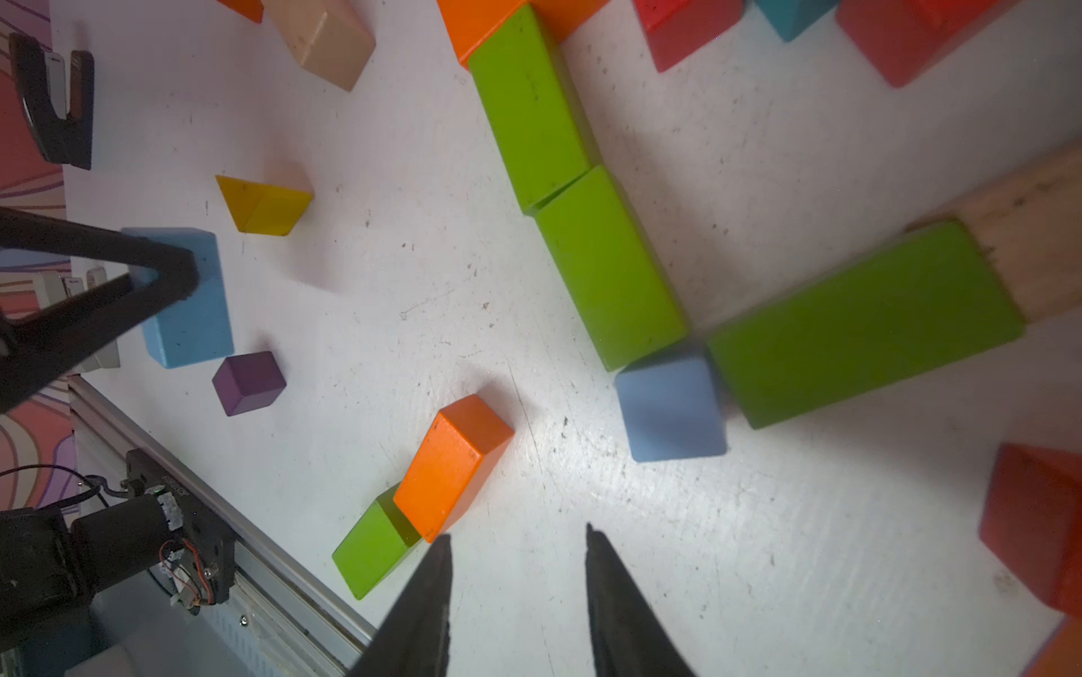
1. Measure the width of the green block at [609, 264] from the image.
~3.0 cm
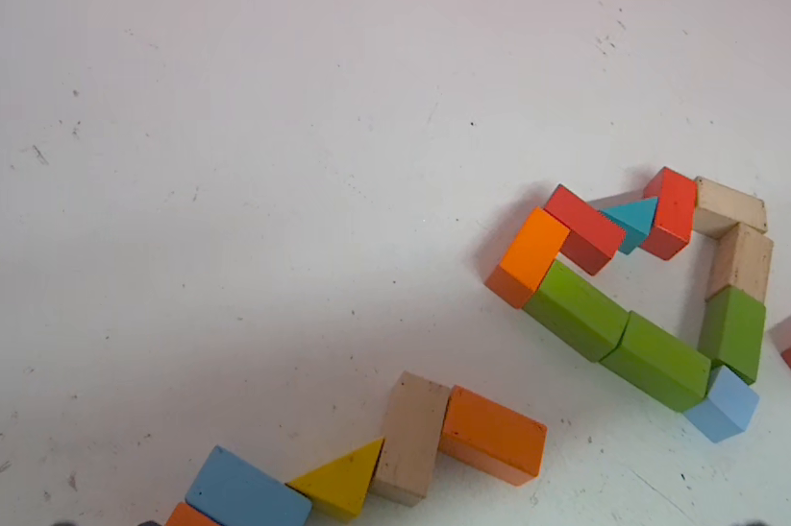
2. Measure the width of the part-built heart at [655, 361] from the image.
~17.2 cm
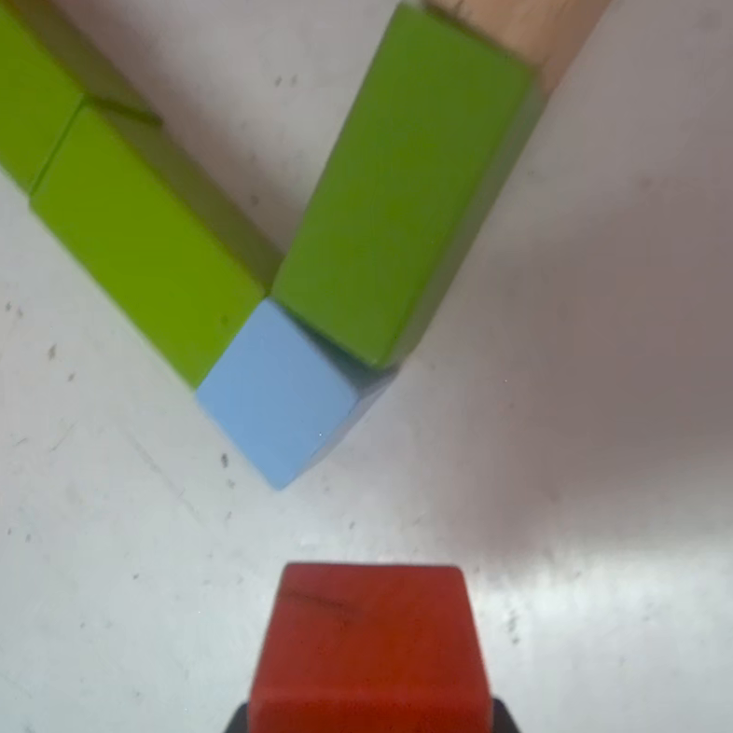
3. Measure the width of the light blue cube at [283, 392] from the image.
~3.3 cm
